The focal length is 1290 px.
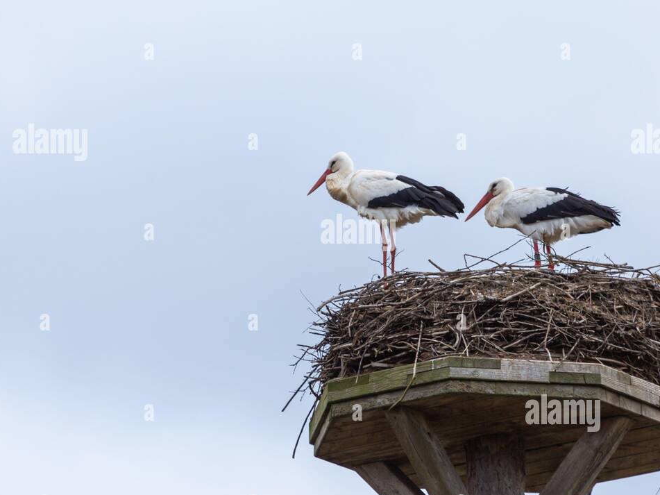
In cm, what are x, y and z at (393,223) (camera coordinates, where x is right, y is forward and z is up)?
(57, 1161, 21)

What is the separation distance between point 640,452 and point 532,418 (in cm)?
106

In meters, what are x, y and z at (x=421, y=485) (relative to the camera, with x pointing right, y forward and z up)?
(0.60, 8.44, -1.57)

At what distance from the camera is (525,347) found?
7598mm

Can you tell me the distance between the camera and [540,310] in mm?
7825

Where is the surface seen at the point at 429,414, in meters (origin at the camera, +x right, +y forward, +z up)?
(0.59, 7.53, -0.98)

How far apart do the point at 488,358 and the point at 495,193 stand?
5075mm

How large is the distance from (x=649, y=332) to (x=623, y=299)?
27 centimetres

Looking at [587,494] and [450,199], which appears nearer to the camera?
[587,494]

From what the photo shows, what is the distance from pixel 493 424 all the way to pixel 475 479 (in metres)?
0.43

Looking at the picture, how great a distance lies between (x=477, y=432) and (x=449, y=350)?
661 mm

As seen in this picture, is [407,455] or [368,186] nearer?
[407,455]

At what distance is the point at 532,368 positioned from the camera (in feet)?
23.7

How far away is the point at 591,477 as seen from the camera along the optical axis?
751cm

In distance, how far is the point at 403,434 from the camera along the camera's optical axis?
24.4 ft

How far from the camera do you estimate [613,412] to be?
743 cm

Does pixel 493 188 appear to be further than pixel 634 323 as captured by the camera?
Yes

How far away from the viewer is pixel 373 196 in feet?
38.0

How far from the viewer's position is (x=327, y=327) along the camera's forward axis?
28.2 ft

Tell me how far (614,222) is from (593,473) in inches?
166

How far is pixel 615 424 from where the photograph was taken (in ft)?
24.5
